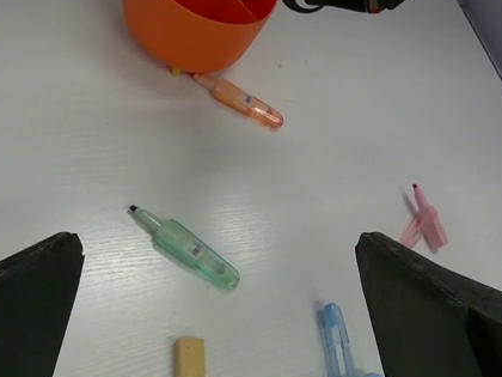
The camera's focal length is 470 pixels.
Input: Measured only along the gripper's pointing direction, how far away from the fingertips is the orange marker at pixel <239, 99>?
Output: 31.3 cm.
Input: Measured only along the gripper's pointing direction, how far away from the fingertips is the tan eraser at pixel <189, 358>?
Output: 4.9 cm.
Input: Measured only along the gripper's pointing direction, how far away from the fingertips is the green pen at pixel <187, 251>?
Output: 13.3 cm.
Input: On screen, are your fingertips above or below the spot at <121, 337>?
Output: Above.
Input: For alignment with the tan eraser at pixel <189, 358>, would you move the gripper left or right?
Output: Left.
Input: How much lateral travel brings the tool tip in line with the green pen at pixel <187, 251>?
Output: Left: 3.6 cm.
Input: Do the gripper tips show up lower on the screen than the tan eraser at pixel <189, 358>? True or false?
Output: False.
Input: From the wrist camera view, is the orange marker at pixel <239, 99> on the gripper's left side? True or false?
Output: False.
